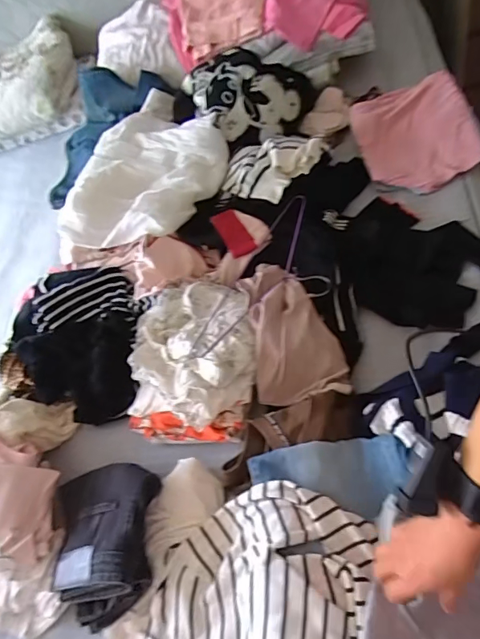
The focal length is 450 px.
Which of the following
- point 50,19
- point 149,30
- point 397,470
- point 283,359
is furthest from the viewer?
point 50,19

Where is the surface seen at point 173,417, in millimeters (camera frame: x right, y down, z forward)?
(-111, 165, 753)

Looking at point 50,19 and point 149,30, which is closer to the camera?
point 149,30

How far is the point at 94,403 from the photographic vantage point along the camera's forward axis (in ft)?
2.732

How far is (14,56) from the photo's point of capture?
145.8 centimetres

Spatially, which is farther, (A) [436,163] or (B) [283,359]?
(A) [436,163]

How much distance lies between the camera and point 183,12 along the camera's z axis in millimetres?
1141

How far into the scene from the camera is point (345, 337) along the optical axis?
0.752m

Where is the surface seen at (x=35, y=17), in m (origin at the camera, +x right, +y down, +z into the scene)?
(-0.648, -0.960, 1.473)

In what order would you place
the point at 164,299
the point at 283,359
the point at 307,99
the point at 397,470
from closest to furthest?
the point at 397,470
the point at 283,359
the point at 164,299
the point at 307,99

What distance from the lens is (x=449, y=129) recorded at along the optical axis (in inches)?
37.24

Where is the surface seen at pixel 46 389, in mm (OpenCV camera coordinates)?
(-374, 136, 874)

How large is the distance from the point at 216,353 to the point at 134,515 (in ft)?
0.882

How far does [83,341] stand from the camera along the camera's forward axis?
885mm

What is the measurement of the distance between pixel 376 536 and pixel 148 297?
21.90 inches

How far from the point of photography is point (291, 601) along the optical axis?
0.518 meters

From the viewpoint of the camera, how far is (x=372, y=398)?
0.660 metres

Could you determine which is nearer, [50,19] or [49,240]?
[49,240]

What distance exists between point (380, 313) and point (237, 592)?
48.7cm

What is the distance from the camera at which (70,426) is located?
0.861m

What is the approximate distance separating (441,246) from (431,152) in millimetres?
244

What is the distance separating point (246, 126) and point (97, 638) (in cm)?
99.4

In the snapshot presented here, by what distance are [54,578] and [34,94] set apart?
1251 millimetres
